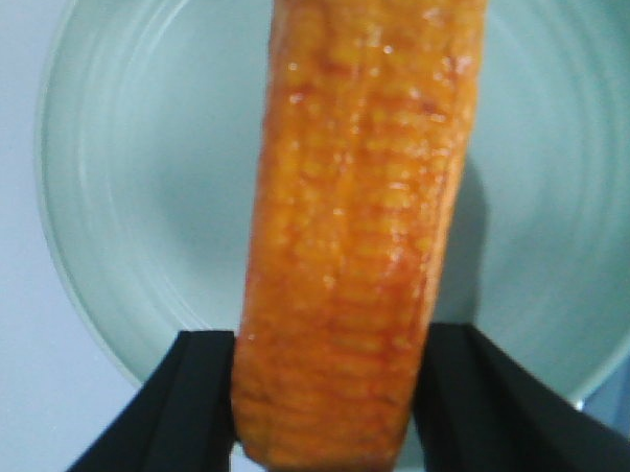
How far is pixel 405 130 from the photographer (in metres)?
0.084

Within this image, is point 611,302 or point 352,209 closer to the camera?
point 352,209

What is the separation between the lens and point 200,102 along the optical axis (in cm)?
18.8

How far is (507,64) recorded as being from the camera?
16.4 cm

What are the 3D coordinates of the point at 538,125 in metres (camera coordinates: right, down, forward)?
(0.070, -0.035, 0.163)

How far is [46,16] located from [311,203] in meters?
0.184

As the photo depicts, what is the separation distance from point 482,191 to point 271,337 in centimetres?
10.4

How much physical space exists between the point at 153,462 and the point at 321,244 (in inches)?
1.63

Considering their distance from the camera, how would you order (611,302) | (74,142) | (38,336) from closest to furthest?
(611,302) < (74,142) < (38,336)

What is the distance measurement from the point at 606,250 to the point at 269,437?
0.111 meters

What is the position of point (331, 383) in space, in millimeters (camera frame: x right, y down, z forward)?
(3, 26, 90)

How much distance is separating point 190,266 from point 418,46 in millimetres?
133

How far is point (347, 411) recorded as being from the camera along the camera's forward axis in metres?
0.091

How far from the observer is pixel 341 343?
3.50 inches

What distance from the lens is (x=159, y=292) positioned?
0.191 m

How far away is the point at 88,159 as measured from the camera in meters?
0.189

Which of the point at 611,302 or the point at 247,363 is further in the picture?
the point at 611,302

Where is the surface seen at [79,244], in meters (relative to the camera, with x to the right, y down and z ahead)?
(-0.084, 0.003, 0.185)

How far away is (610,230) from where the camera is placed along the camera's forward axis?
149 mm

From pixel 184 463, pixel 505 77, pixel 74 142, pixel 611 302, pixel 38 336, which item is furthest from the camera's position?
pixel 38 336

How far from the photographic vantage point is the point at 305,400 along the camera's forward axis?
0.091m

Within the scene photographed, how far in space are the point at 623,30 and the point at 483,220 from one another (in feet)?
0.214

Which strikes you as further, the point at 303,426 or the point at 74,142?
the point at 74,142
